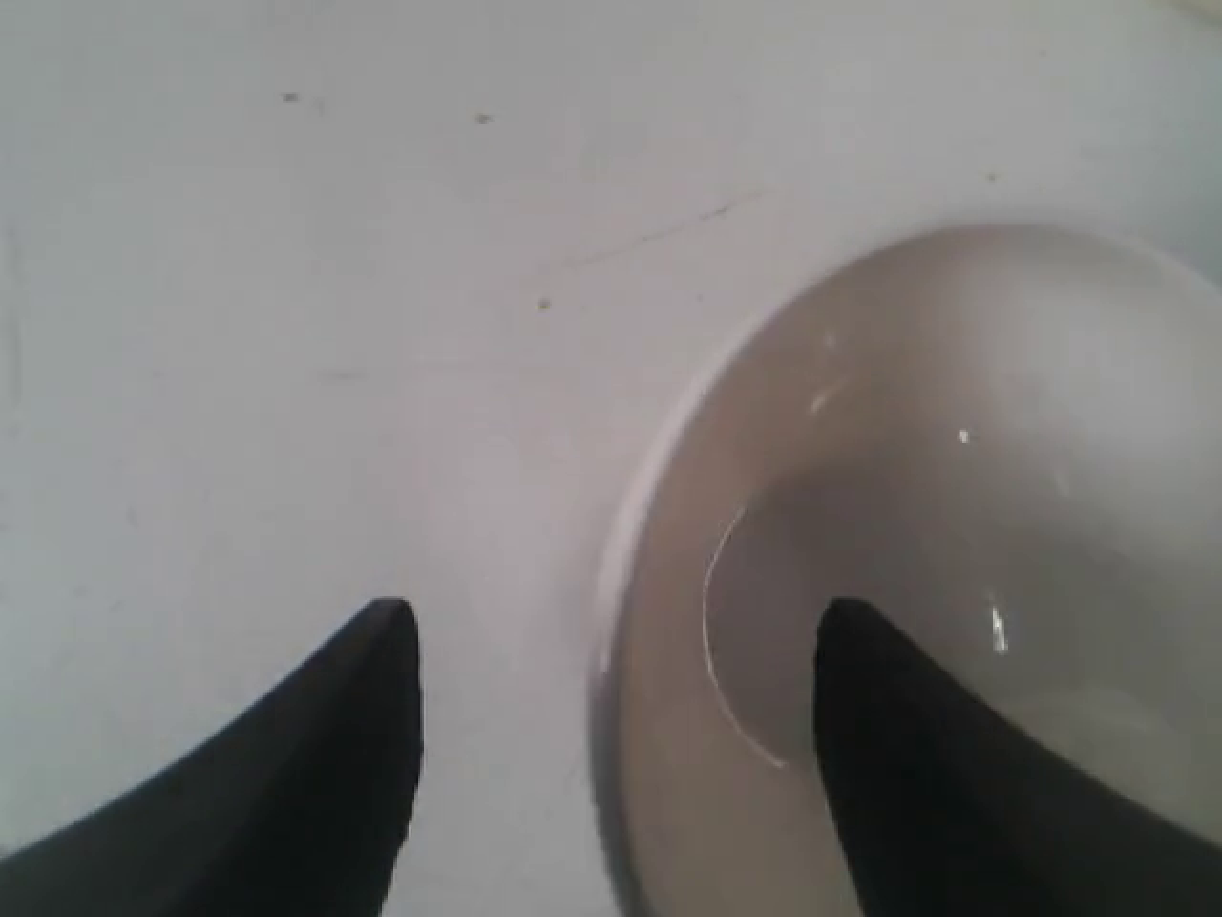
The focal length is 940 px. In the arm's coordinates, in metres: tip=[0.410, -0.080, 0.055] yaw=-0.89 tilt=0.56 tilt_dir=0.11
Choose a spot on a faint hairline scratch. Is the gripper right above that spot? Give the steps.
Faint hairline scratch: at (732, 205)
Where the gripper would land: (554, 636)
Error right in the image ≈ 0.031 m
Error up in the image ≈ 0.074 m
Image right, in the arm's axes = (cos(yaw), sin(yaw)) = (cos(-0.89), sin(-0.89)) = (0.629, -0.777)
Image up, in the arm's axes = (-sin(yaw), cos(yaw)) = (0.777, 0.629)
Move = error right * image right + error up * image up = 0.031 * (0.629, -0.777) + 0.074 * (0.777, 0.629) = (0.077, 0.022) m
Goal = tip + move = (0.410, -0.080) + (0.077, 0.022) = (0.487, -0.058) m
Distance to move = sqrt(0.077^2 + 0.022^2) = 0.080 m
Lined up (within 0.02 m)? 0.080 >= 0.02, so no
